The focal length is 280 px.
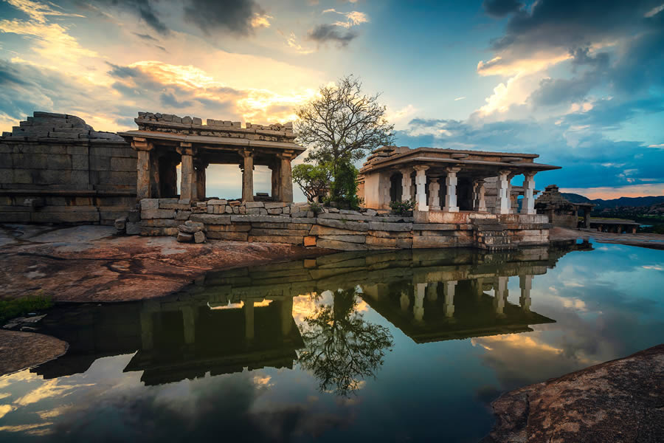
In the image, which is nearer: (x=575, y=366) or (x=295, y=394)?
(x=295, y=394)

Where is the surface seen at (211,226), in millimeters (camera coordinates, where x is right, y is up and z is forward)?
(-4955, -197, 11430)

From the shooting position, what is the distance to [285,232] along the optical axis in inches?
477

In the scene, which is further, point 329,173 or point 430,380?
point 329,173

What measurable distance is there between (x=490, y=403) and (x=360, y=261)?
26.3 feet

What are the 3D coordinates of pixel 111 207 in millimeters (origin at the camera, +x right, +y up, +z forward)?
(-10116, 627, 12781)

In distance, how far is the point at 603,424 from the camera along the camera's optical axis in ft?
7.32

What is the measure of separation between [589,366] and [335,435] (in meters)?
3.58

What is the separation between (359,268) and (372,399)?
679 cm

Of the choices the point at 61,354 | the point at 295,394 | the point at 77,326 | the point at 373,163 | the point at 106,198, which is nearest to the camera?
the point at 295,394

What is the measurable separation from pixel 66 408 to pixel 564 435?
4543 mm

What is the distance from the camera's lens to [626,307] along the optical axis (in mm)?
6250

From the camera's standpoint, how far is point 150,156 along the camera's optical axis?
1238 cm

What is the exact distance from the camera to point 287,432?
259cm

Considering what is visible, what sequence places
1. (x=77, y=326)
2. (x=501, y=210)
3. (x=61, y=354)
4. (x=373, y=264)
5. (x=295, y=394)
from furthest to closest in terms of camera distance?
(x=501, y=210)
(x=373, y=264)
(x=77, y=326)
(x=61, y=354)
(x=295, y=394)

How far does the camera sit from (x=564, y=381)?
3.18 m

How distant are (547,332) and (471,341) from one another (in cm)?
158

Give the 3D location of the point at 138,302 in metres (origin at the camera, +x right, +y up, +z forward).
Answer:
(-3.98, -1.66, 5.72)

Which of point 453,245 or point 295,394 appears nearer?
point 295,394

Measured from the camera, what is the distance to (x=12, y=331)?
167 inches

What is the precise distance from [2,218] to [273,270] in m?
12.2

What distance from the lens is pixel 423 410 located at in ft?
9.55

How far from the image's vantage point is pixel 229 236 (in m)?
11.6
